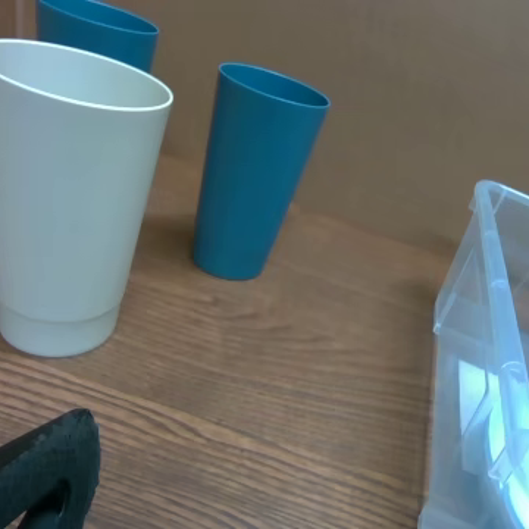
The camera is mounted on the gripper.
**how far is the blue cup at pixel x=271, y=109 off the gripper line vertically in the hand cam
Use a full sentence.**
To line the gripper up with the blue cup at pixel x=271, y=109 in its own frame, it must move 0.9 in up.

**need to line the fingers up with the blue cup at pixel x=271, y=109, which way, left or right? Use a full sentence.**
Aligning the TCP with the blue cup at pixel x=271, y=109 requires a shift to the left.

